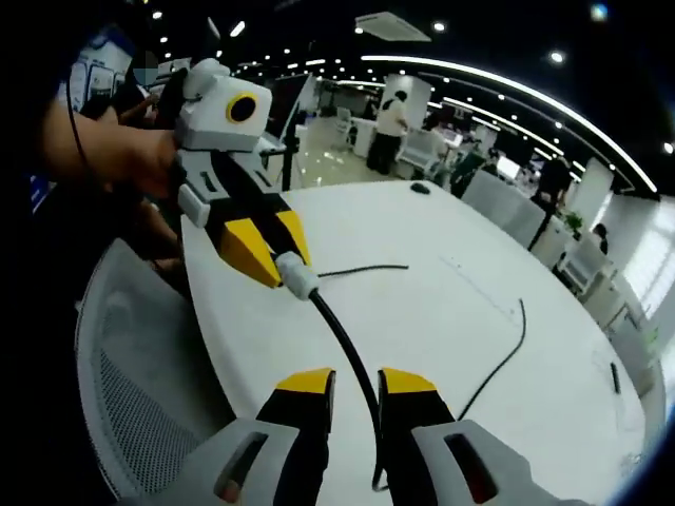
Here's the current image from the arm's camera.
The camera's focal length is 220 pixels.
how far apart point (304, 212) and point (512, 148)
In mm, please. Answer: 3536
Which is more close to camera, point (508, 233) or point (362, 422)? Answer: point (362, 422)
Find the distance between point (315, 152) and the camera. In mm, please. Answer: 3900
